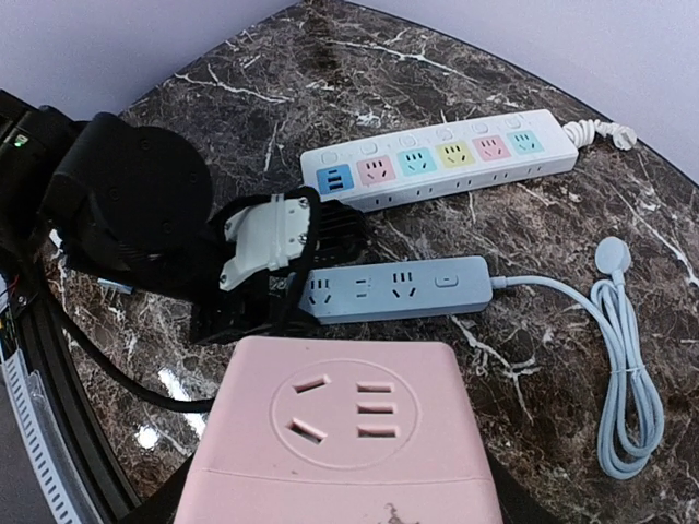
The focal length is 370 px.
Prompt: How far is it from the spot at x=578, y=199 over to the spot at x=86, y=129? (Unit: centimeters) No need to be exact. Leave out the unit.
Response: 43

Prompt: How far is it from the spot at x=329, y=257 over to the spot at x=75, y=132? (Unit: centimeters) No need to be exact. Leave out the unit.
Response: 18

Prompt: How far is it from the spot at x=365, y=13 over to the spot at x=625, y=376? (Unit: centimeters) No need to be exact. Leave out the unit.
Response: 68

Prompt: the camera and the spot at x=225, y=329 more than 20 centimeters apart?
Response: yes

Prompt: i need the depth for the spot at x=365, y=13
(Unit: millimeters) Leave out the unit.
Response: 587

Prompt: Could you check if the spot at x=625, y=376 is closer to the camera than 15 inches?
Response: yes

